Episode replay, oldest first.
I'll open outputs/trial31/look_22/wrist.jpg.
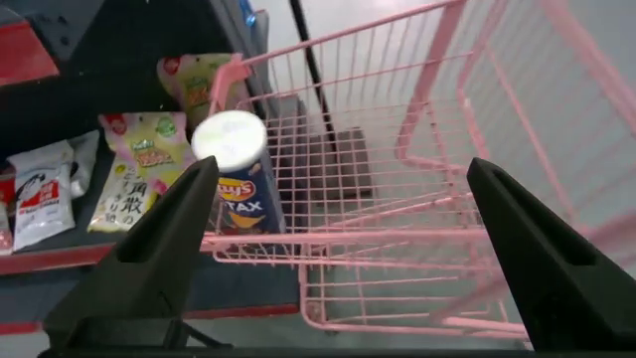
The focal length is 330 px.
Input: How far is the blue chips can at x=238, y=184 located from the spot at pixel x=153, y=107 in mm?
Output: about 540 mm
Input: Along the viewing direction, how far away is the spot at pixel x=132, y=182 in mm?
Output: about 687 mm
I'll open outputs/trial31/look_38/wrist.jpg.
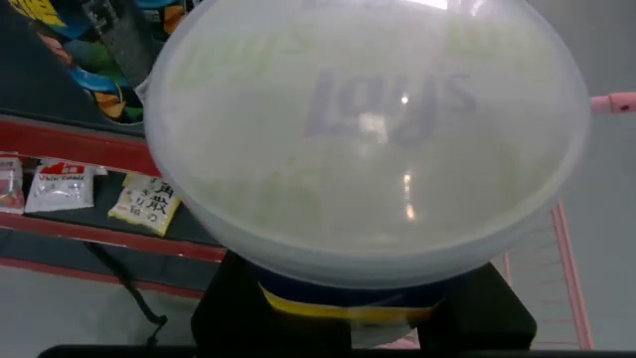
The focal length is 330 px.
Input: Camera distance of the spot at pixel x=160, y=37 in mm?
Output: about 307 mm
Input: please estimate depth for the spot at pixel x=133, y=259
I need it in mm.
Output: about 1072 mm
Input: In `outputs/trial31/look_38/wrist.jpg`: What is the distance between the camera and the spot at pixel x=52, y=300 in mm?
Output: about 1052 mm
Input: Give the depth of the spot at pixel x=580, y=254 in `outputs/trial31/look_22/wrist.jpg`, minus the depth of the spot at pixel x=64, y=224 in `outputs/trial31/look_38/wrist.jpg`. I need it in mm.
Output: -629 mm
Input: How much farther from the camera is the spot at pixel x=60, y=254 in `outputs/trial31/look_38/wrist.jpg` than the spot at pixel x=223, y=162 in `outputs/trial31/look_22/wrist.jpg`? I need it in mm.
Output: 772 mm
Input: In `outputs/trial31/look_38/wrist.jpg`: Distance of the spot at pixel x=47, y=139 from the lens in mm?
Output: about 337 mm
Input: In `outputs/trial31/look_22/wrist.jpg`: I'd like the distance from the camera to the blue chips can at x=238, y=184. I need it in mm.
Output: about 321 mm
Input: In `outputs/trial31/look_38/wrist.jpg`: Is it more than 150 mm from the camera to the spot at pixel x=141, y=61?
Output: yes
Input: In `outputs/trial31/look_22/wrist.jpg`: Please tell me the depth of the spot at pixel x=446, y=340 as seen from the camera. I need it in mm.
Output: about 894 mm
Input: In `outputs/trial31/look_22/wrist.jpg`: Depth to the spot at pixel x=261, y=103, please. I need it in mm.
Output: about 640 mm
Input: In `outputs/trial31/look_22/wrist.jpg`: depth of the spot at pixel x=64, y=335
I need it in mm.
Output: about 62 mm
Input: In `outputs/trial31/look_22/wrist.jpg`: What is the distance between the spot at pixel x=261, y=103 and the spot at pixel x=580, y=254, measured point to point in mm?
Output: about 606 mm
